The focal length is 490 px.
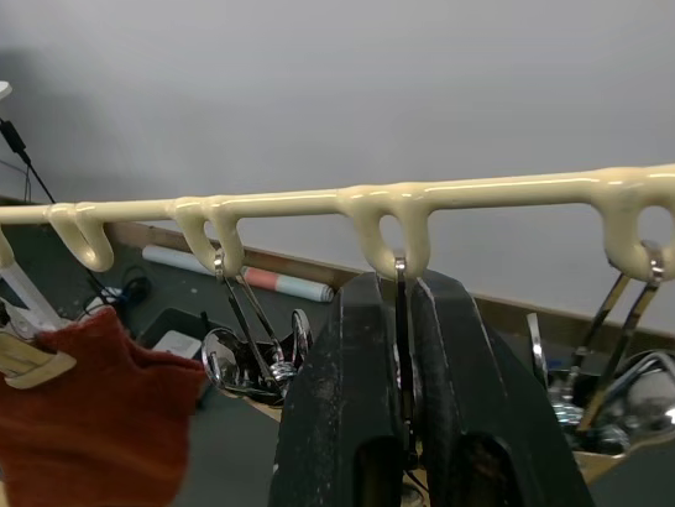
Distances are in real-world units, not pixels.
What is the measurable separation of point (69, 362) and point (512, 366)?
17.8 cm

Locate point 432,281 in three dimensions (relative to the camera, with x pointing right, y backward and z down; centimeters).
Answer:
(1.7, -8.6, 0.5)

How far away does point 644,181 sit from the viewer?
7.6 centimetres

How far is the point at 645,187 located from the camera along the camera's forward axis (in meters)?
0.076

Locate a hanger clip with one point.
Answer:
[398, 312]

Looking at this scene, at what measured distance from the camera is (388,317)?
0.258 ft

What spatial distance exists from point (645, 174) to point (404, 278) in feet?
0.145

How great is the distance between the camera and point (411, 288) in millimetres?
88

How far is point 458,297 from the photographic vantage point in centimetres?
8.0

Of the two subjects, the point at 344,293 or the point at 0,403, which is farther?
the point at 0,403

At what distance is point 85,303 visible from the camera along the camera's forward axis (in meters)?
1.274

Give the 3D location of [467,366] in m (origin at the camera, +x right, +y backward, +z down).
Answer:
(0.018, -0.066, 0.015)

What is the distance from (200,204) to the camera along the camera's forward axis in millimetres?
103

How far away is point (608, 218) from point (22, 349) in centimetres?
18.5

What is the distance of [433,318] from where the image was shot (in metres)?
0.076

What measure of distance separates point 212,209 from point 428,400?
0.195ft
